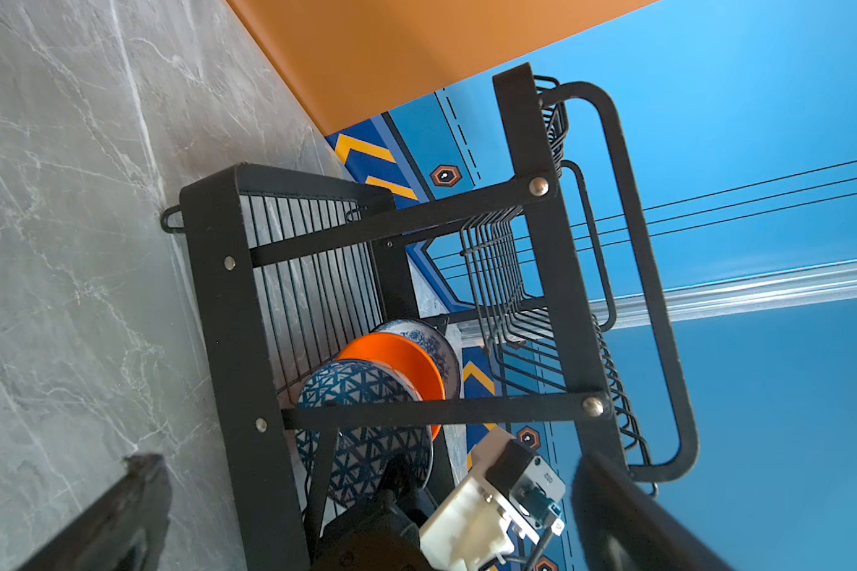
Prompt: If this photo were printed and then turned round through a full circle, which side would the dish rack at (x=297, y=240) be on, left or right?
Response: left

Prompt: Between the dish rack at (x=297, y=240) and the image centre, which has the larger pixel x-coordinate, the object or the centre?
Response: the centre

